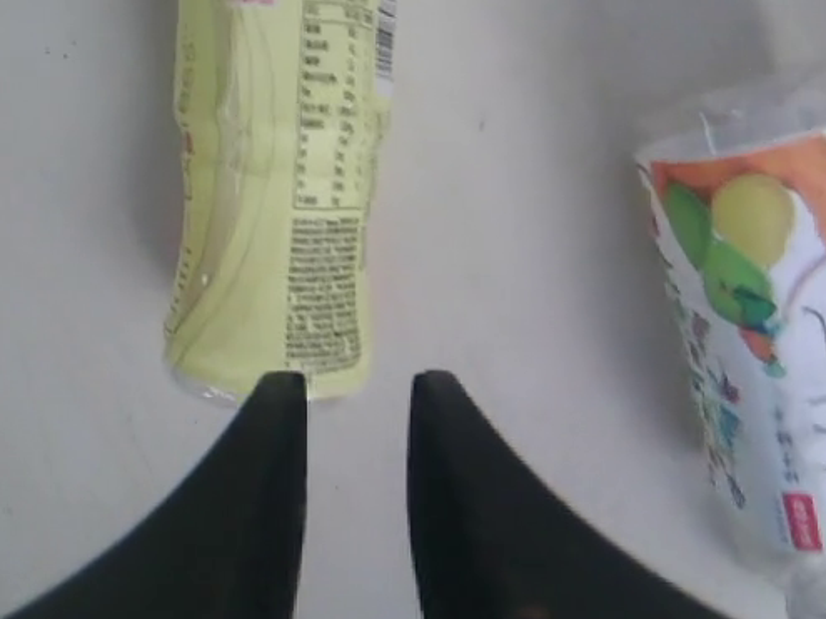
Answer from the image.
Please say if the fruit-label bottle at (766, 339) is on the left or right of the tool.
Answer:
Right
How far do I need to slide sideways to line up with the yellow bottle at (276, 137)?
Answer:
Left 19 millimetres
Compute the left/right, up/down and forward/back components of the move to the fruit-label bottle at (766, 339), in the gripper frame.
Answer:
Right 111 millimetres, down 39 millimetres and forward 91 millimetres
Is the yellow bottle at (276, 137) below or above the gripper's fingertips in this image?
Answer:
Above
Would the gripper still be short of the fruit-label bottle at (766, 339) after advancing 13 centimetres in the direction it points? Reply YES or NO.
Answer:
NO
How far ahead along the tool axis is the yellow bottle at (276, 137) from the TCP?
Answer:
108 millimetres
